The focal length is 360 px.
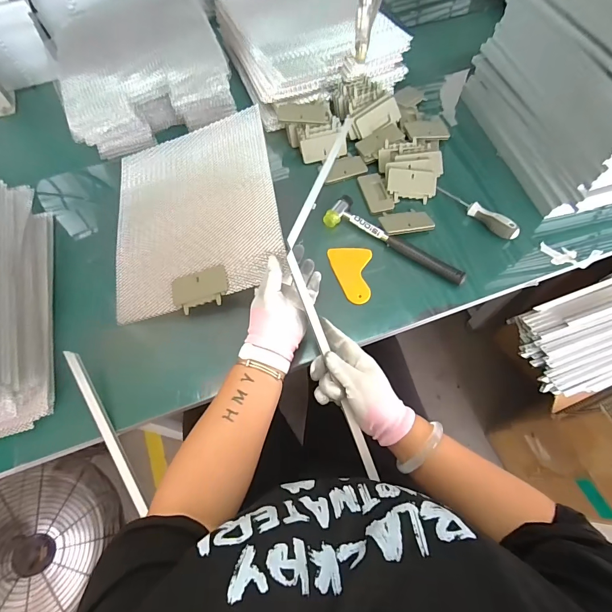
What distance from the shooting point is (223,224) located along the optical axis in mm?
548

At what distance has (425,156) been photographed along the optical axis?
0.635 metres

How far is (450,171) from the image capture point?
0.829 meters

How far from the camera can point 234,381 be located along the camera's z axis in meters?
0.430

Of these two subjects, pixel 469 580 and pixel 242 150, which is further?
pixel 242 150

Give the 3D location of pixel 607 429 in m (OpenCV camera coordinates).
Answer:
(0.598, 0.244, 0.706)

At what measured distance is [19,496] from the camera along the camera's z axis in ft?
2.727

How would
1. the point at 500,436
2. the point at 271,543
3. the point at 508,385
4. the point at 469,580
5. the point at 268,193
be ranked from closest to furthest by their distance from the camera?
the point at 469,580 → the point at 271,543 → the point at 268,193 → the point at 500,436 → the point at 508,385

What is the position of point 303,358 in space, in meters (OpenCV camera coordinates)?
(-0.004, 0.081, 0.553)

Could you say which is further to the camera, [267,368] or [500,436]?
[500,436]

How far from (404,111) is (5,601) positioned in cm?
128.1

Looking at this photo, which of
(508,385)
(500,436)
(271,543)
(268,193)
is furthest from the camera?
(508,385)

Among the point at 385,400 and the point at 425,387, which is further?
the point at 425,387

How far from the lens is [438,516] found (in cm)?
28.5

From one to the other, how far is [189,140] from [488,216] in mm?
528

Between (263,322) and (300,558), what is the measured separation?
25.3 centimetres

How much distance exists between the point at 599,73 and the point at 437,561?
0.593 meters

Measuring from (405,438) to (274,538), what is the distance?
0.205 meters

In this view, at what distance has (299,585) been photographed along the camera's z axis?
251 millimetres

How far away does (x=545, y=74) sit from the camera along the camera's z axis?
540mm

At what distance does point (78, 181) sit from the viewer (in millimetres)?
936

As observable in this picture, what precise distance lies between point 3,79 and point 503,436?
5.012ft

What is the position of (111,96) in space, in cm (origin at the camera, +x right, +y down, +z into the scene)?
(-31.9, -34.4, 58.5)
